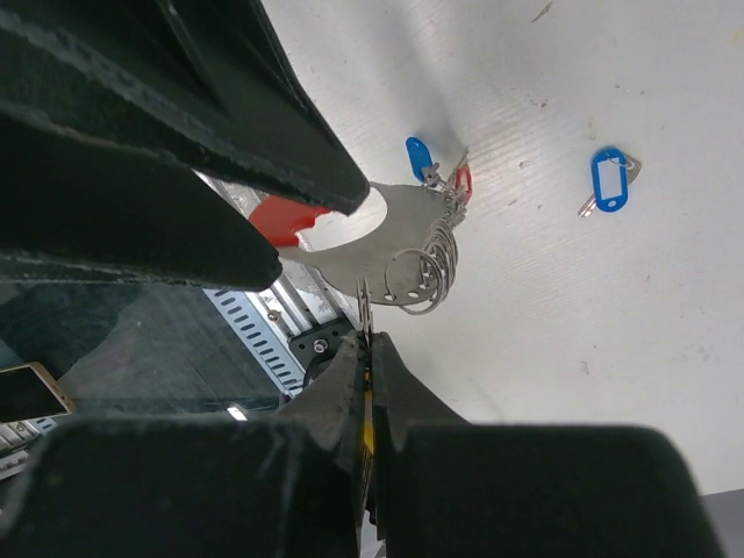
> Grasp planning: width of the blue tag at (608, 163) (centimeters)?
2.4 cm
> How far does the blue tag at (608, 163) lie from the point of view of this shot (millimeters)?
321 mm
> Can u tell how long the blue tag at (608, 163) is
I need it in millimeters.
48 mm
